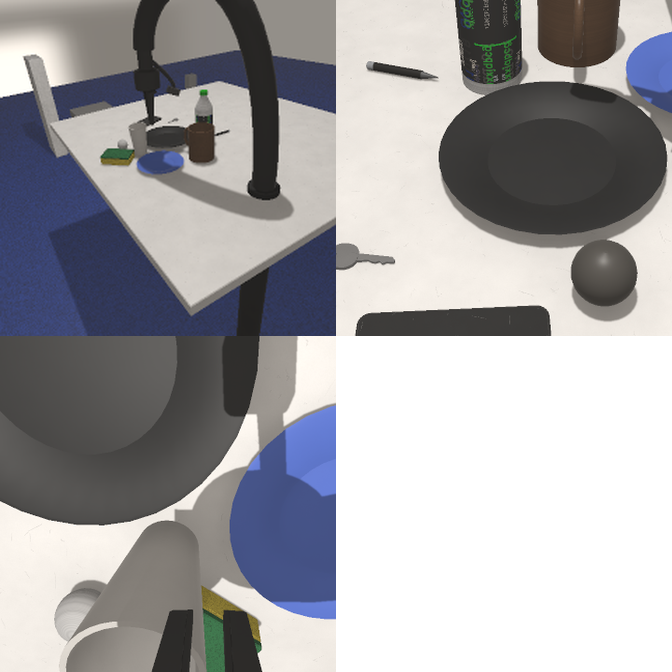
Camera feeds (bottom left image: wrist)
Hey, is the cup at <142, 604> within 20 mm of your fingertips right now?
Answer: no
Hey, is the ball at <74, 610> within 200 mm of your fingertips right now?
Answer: yes
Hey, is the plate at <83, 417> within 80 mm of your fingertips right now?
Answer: no
